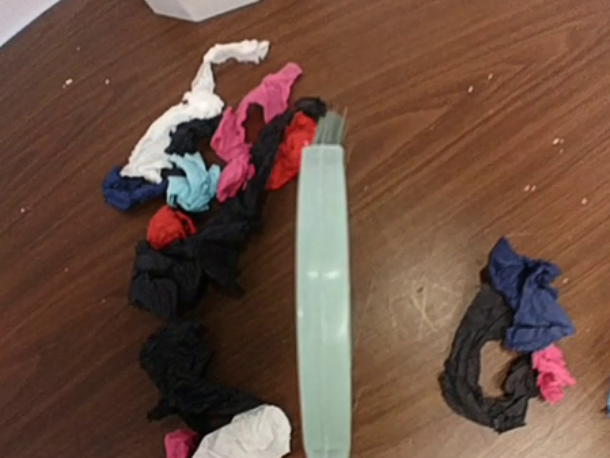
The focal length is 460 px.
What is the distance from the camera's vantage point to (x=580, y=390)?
0.236 m

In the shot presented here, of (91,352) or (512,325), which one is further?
(91,352)

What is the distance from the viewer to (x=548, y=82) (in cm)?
31.7

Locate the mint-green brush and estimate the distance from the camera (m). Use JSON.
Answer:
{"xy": [324, 314], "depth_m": 0.081}

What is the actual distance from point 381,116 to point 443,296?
141 millimetres

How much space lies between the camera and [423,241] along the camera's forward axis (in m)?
0.290

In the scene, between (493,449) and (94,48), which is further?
(94,48)

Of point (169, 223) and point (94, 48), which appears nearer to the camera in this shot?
point (169, 223)

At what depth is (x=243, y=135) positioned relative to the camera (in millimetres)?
330

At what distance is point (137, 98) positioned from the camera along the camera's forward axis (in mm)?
385

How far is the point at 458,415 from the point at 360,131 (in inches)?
8.11

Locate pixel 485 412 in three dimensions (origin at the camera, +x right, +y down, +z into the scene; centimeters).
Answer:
(10.6, 10.6, 23.9)

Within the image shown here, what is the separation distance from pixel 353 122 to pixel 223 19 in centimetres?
17.9

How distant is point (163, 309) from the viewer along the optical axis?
0.943 ft

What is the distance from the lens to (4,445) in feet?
0.958

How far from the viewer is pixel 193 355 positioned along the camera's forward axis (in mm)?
280

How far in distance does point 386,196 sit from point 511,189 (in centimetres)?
8.7

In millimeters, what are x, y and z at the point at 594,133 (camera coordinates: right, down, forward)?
(217, -77, 295)
